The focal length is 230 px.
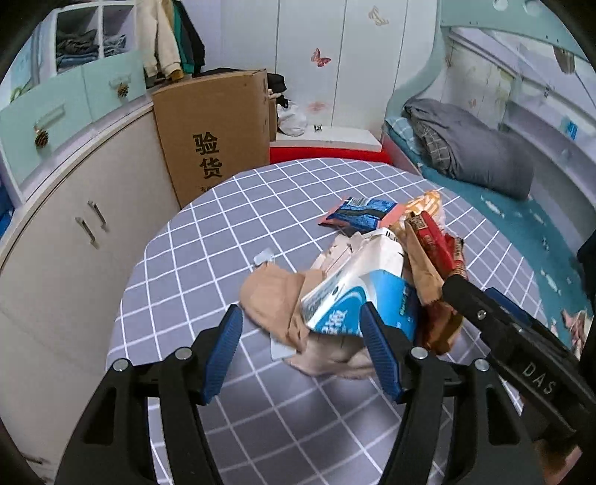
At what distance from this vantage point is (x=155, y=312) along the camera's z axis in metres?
0.188

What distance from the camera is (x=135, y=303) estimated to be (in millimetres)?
192

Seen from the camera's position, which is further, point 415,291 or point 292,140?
point 292,140

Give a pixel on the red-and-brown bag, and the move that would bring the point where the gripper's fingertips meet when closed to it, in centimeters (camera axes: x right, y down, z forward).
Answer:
(436, 246), offset (10.4, -3.6, 2.2)

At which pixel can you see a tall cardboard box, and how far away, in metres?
(212, 142), 0.807 metres

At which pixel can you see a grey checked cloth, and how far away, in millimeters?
(209, 239), 255 millimeters

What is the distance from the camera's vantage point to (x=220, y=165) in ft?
2.919

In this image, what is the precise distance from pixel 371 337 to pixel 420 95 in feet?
5.744

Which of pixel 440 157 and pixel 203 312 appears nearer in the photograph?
pixel 203 312

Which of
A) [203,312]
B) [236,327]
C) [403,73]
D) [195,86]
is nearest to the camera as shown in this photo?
[236,327]

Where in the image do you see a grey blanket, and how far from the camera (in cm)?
[469, 149], 84.3 cm

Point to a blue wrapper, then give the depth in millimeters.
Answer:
(360, 215), 243 millimeters

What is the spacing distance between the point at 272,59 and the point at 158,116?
84.0 centimetres

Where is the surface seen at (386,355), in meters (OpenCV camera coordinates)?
(0.033, 0.041, 0.076)

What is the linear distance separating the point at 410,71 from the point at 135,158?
166.2cm

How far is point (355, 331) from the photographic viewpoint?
5.70 inches

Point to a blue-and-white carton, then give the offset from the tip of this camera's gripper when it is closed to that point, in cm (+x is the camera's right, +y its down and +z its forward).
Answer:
[358,295], offset (4.3, -0.1, 3.0)

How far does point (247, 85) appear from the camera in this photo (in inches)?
25.47

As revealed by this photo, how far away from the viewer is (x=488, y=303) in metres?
0.092

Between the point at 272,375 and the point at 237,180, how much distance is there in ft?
0.932

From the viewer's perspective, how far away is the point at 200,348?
78mm

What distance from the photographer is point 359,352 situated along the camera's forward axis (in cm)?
15.0

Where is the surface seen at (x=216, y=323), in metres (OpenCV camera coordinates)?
(-0.075, 0.067, 0.188)
